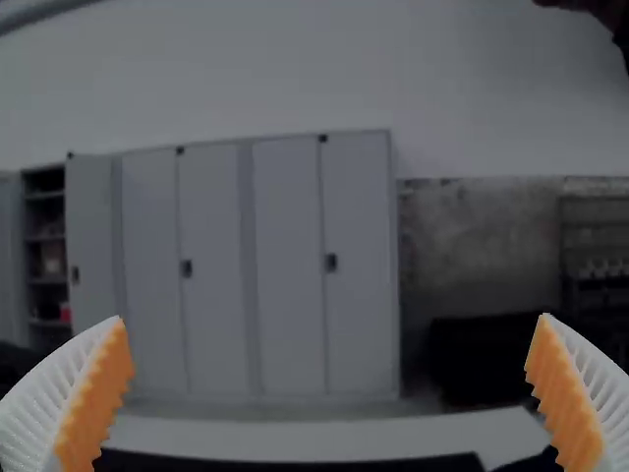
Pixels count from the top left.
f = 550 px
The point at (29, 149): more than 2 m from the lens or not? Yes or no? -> Yes.
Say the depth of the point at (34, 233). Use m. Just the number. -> 3.91
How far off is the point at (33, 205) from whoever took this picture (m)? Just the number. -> 3.90
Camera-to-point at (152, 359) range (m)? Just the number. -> 3.64
